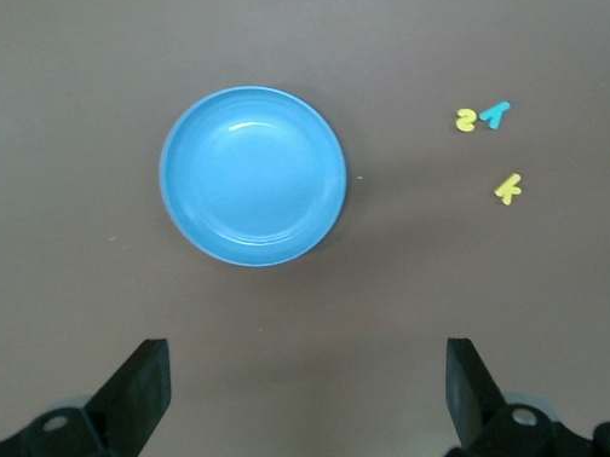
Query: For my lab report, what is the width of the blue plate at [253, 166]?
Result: roughly 0.199 m
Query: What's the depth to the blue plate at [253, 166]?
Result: roughly 0.519 m
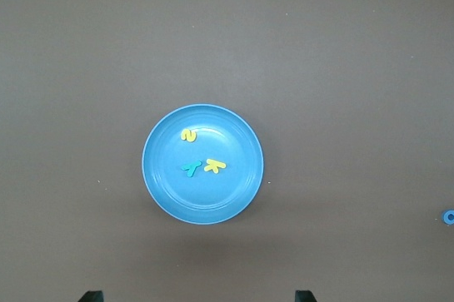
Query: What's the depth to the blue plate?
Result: roughly 0.540 m
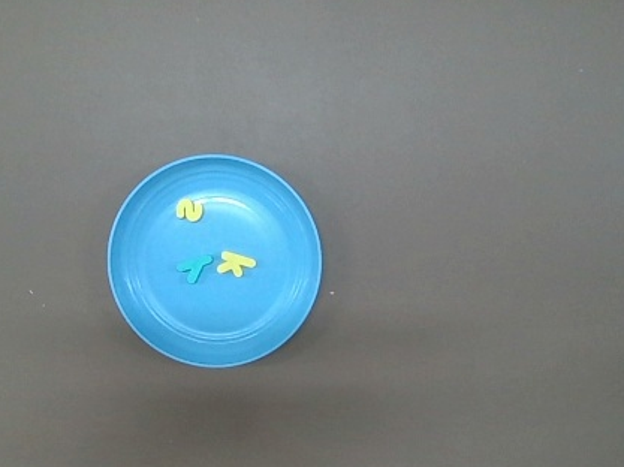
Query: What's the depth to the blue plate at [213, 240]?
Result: roughly 0.550 m
